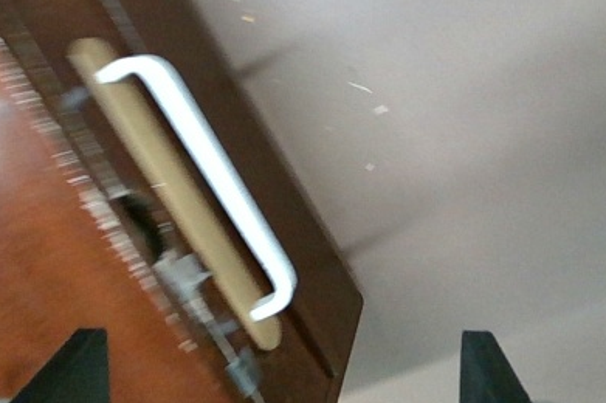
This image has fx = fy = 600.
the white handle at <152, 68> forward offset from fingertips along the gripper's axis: 6.3 inches
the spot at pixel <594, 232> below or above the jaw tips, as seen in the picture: above
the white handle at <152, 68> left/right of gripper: left
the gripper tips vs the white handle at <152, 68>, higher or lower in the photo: lower
